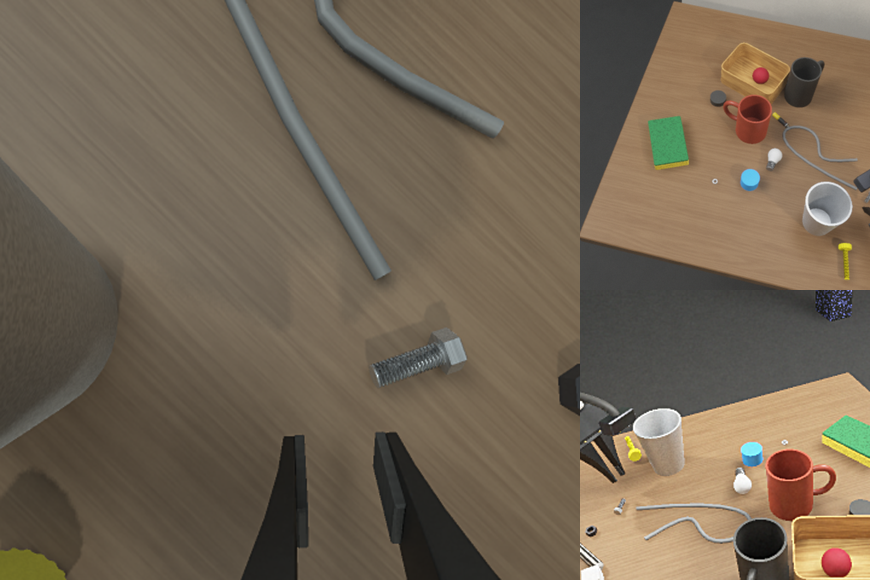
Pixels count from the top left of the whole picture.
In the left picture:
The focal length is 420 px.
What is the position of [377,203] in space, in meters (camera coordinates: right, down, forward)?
(0.031, -0.030, 0.147)

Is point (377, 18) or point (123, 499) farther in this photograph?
point (377, 18)

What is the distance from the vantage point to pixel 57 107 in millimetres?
142

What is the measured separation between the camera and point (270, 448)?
0.133 m

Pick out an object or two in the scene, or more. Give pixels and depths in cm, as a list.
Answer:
- bolt (422,359): 13.1 cm

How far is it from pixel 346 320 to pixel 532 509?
88mm

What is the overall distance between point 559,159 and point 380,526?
0.146 metres

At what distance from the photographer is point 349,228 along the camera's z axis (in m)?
0.139

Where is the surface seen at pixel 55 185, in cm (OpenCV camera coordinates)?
(-7.5, -3.4, 13.9)

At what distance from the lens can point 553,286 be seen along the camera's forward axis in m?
0.148

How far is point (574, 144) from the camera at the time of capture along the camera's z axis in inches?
6.16

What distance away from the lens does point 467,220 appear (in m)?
0.149

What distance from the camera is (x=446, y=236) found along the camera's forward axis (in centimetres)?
14.7

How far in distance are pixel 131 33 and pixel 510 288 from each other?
0.159m

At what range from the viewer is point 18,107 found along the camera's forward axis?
141 millimetres

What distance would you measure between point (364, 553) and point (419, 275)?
91 millimetres
